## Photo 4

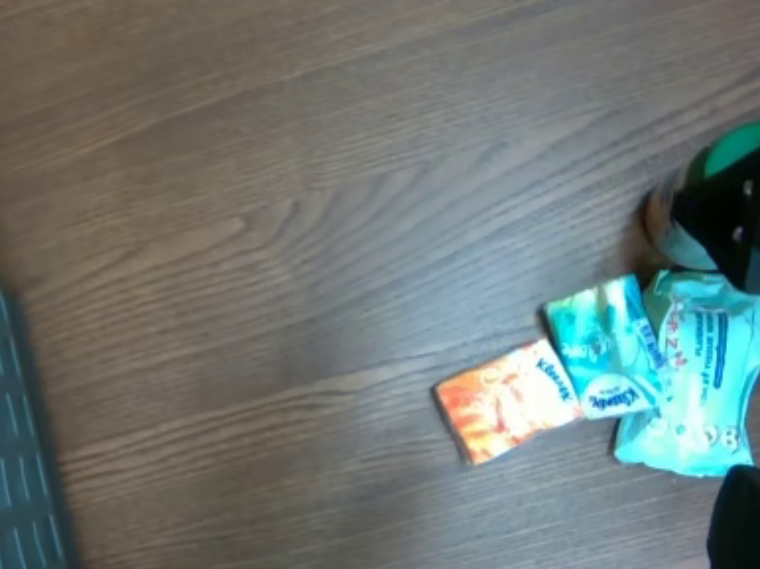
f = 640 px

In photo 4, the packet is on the right.
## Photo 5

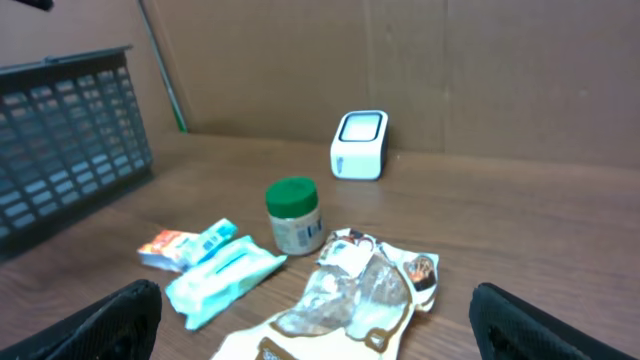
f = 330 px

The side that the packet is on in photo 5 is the left.
